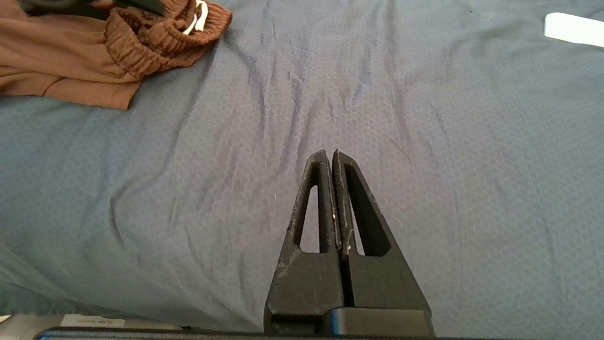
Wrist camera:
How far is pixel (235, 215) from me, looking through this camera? 26.5 cm
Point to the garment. (70, 57)
